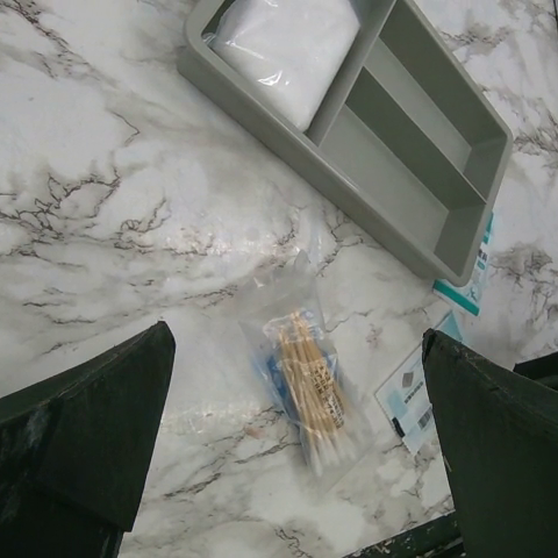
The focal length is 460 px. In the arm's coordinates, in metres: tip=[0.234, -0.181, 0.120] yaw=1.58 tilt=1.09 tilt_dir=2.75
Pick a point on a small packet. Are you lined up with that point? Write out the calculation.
Small packet: pixel (281, 322)
Where the gripper would land, going straight down: (178, 334)
Offset right in the picture ≈ 0.060 m
Offset up in the picture ≈ 0.006 m
Picture right, in the arm's axes = (cos(yaw), sin(yaw)) = (cos(1.58), sin(1.58)) = (-0.009, 1.000)
Picture up, in the arm's axes = (-sin(yaw), cos(yaw)) = (-1.000, -0.009)
Move = offset right × picture right + offset up × picture up = 0.060 × (-0.009, 1.000) + 0.006 × (-1.000, -0.009) = (-0.007, 0.060) m
Goal = tip + move = (0.234, -0.181) + (-0.007, 0.060) = (0.227, -0.121) m
Length of the move = √((-0.007)² + 0.060²) = 0.060 m
Lined up (within 0.02 m)? 0.060 ≥ 0.02, so no
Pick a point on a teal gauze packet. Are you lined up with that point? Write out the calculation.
Teal gauze packet: pixel (467, 295)
Where the gripper would land, going straight down: (178, 334)
Offset right in the picture ≈ 0.239 m
Offset up in the picture ≈ 0.028 m
Picture right, in the arm's axes = (cos(yaw), sin(yaw)) = (cos(1.58), sin(1.58)) = (-0.009, 1.000)
Picture up, in the arm's axes = (-sin(yaw), cos(yaw)) = (-1.000, -0.009)
Move = offset right × picture right + offset up × picture up = 0.239 × (-0.009, 1.000) + 0.028 × (-1.000, -0.009) = (-0.030, 0.239) m
Goal = tip + move = (0.234, -0.181) + (-0.030, 0.239) = (0.204, 0.058) m
Length of the move = √((-0.030)² + 0.239²) = 0.241 m
Lined up (within 0.02 m)? 0.241 ≥ 0.02, so no
